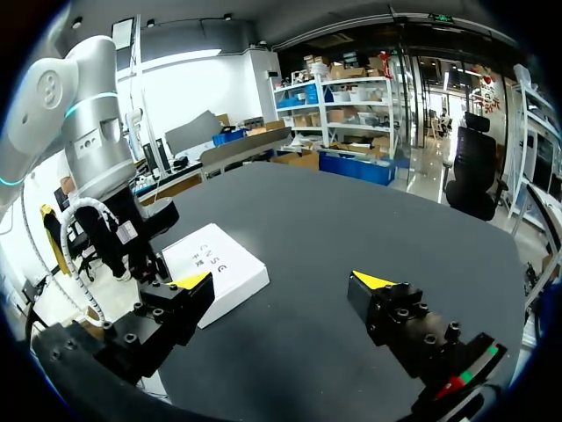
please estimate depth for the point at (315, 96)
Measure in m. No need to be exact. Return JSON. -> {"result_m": 2.7}
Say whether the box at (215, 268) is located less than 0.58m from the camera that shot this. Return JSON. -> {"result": true}
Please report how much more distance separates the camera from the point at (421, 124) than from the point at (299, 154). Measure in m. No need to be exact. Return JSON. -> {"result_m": 0.5}
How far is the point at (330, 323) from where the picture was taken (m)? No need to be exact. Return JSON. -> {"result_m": 0.2}
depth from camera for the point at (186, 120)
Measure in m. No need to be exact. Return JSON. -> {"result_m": 2.7}
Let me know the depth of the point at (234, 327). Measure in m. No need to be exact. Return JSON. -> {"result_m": 0.2}
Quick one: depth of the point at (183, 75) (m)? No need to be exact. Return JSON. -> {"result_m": 2.3}
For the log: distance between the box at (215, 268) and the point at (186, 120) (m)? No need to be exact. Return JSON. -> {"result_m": 3.4}
